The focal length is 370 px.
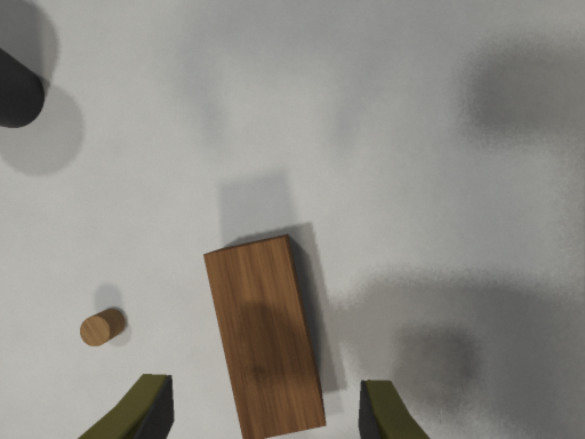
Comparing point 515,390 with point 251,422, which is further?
point 515,390

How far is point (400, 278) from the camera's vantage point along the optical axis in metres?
0.269

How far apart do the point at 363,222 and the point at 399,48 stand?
0.128 meters

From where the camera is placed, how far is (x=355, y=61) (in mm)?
270

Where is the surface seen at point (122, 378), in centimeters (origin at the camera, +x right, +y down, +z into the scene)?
(-12.4, 11.6, 27.2)

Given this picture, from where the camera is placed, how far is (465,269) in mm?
268

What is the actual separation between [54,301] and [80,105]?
5.69 inches

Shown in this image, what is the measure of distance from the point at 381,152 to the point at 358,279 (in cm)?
9.3

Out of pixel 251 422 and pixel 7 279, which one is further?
pixel 7 279

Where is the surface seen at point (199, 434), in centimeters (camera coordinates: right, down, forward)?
(-6.8, 15.6, 27.1)

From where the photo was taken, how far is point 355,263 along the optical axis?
26.9 cm

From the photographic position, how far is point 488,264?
267 mm

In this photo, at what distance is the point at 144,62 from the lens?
0.898 feet

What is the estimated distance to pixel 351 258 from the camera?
270 mm

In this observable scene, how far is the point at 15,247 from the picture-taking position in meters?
0.275

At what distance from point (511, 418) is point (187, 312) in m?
0.244
